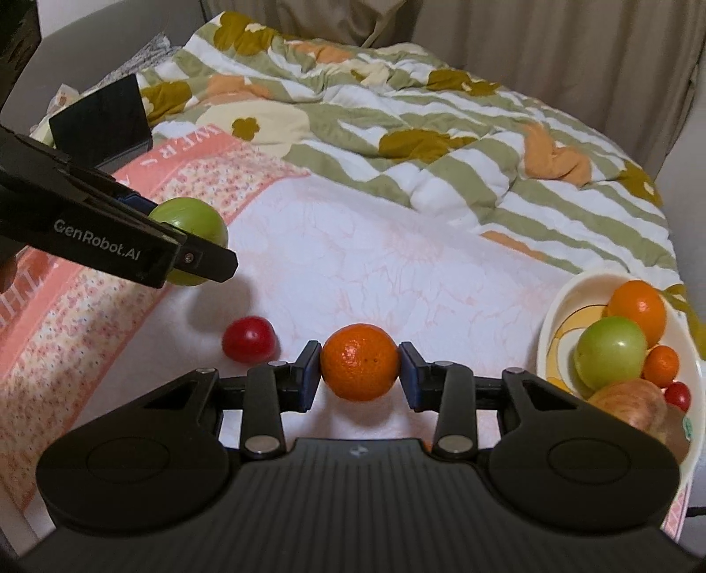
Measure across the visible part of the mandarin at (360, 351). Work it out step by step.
Real size ~ 3.3 cm
Opposite edges: (360, 323), (360, 402)
Size in pixels = 402 - 323 = 79 px
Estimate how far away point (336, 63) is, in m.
0.850
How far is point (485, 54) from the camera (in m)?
0.993
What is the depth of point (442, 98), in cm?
81.3
